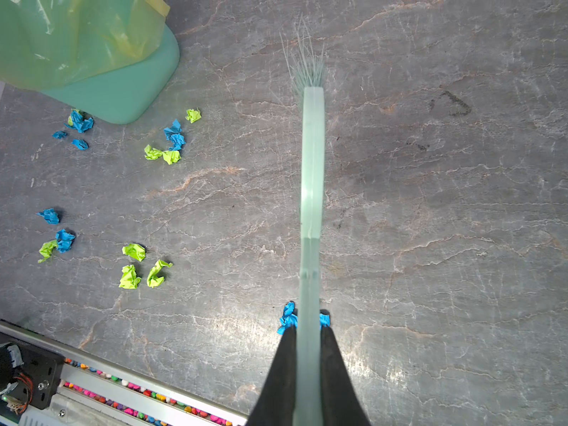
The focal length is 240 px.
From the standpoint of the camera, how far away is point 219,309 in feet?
1.140

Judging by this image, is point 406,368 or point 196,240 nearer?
point 406,368

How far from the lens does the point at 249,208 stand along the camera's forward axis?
35.2 centimetres

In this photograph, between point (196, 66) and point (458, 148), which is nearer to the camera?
point (458, 148)

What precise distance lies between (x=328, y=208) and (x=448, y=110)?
194mm

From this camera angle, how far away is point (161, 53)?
385mm

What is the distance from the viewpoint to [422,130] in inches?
11.47

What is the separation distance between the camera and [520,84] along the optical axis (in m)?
0.262

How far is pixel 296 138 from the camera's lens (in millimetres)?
343

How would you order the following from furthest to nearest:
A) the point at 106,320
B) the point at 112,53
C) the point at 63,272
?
the point at 63,272
the point at 106,320
the point at 112,53

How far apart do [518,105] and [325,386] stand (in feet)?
1.230

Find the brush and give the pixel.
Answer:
(313, 165)

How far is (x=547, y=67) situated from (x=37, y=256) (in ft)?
2.676

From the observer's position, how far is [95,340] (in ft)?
1.330

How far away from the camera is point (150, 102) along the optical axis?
42.8 cm

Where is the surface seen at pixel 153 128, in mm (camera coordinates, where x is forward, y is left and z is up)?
(426, 220, 136)

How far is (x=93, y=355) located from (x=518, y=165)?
25.34 inches

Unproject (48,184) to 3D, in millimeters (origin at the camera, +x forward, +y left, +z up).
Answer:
(483, 432, 50)
